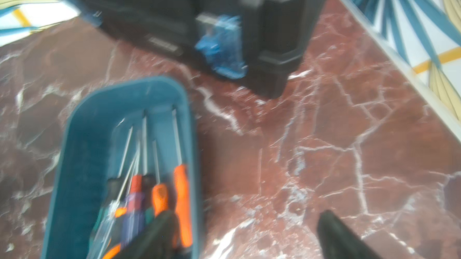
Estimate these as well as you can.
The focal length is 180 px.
Is the screwdriver located at (182, 209) leftward or rightward of the gripper? Answer: left
Along the approach direction, how far is the black toolbox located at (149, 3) past the fingertips? Answer: 16.8 cm
The teal storage box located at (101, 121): still ahead of the fingertips after they advance 40 cm in the direction they face? Yes or no? Answer: no
Which way is the teal storage box from the gripper, left or right? Answer: left
What's the horizontal offset of the black toolbox from the tool tip in this view? Answer: left by 11.0 cm
